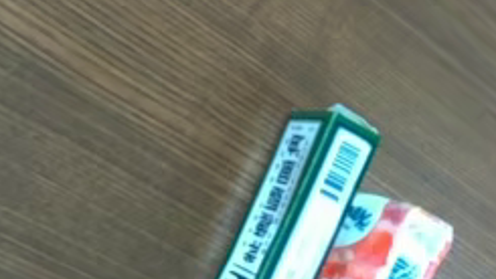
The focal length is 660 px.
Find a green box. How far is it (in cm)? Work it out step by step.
Location: (326, 148)
Opposite edges: (246, 215), (327, 252)
Span in pixels = √((327 − 246)² + (252 − 215)²) = 89 px
True span ≈ 3.5 cm
Distance from the camera = focal length × true span / span in pixels = 660 × 3.5 / 89 = 26.0 cm
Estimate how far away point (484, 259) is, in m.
0.324
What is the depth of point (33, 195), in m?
0.237
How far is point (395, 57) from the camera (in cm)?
30.0
